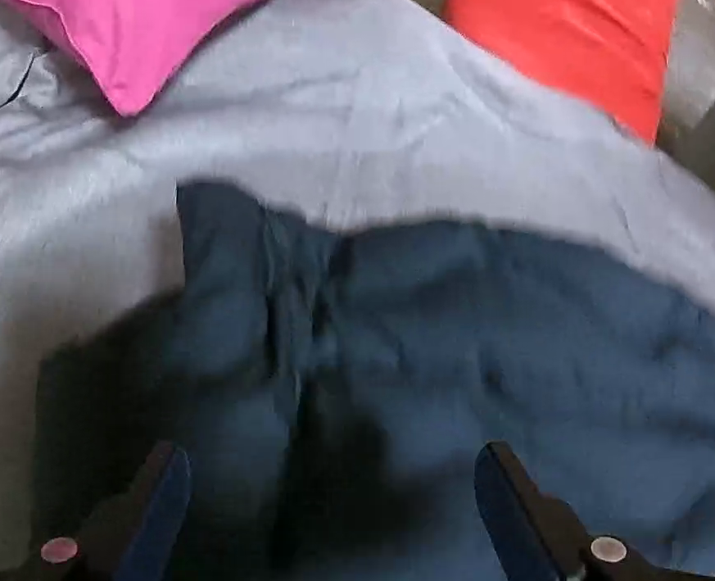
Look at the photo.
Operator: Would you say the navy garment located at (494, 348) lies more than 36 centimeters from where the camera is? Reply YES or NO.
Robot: NO.
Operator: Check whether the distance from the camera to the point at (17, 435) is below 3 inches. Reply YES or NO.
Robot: NO.
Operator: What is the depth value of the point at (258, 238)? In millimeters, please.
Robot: 188 millimeters.
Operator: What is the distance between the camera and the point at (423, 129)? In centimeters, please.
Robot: 44 centimeters.
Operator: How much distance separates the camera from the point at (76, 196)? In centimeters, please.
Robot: 28 centimeters.
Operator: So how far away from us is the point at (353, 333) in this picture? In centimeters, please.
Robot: 18 centimeters.
